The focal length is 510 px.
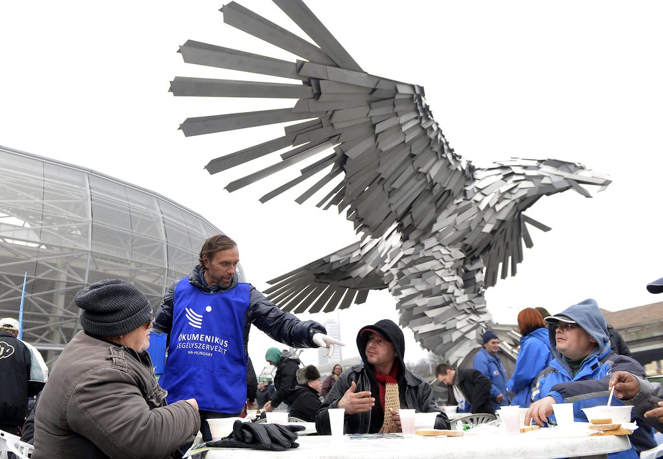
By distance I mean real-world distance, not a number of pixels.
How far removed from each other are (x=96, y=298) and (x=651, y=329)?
1143 centimetres

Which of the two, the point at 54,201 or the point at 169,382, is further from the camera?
the point at 54,201

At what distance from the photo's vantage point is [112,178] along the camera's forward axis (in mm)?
25172

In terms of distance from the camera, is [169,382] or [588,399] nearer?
[588,399]

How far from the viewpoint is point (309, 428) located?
294 centimetres

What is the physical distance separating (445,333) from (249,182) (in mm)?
2975

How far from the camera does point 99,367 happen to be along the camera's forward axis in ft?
4.98

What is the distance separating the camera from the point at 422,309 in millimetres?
6074

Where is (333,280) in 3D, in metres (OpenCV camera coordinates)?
(0.02, 0.77, 7.75)

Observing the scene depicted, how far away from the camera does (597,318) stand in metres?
2.43

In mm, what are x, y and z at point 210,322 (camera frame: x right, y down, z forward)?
(-611, 468, 2594)

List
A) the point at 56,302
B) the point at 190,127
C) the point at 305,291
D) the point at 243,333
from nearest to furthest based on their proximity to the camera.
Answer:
the point at 243,333 < the point at 190,127 < the point at 305,291 < the point at 56,302

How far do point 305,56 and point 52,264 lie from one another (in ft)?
68.9

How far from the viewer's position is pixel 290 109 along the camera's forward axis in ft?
14.4

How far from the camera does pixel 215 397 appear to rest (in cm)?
248

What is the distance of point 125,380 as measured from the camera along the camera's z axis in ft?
5.04

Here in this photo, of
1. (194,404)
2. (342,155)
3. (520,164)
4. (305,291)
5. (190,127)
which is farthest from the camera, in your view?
(305,291)

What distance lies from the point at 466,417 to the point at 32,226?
22.5m

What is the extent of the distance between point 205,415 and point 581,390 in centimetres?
168

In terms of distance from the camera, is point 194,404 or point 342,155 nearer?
point 194,404

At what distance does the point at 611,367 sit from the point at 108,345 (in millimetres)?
2071

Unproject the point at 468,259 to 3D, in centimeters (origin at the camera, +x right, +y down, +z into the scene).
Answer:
(175, 38, 657)

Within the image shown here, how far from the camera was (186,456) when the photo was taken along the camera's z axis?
151 cm
